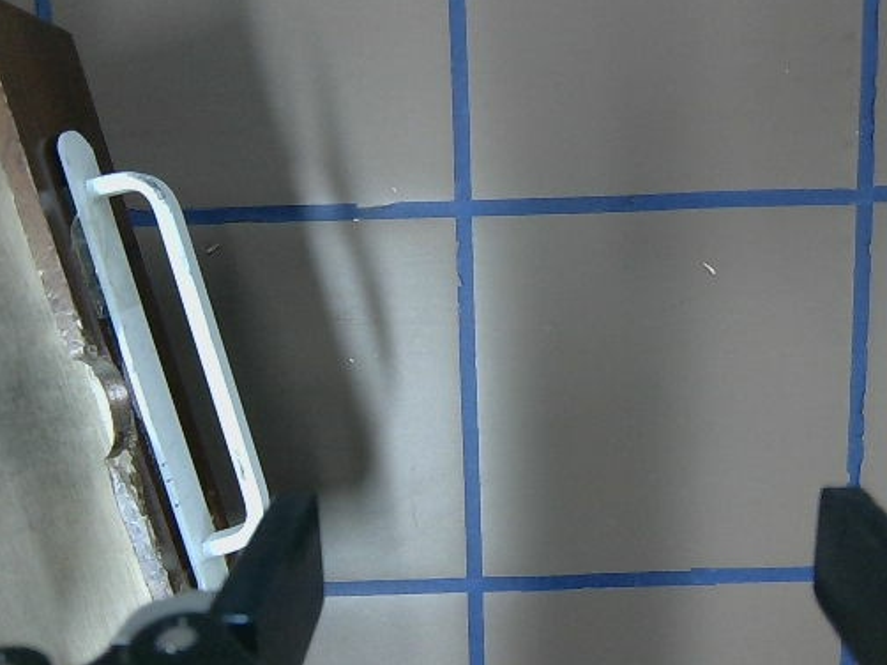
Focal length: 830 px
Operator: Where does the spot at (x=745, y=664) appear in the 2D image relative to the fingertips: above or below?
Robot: below
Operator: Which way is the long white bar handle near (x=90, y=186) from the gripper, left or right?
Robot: left
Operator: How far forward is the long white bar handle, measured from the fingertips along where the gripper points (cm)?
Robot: 18.9cm
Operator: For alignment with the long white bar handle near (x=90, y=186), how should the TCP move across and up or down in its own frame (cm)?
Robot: left: 18.6cm / up: 5.1cm
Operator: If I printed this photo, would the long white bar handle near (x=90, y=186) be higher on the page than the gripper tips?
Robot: yes
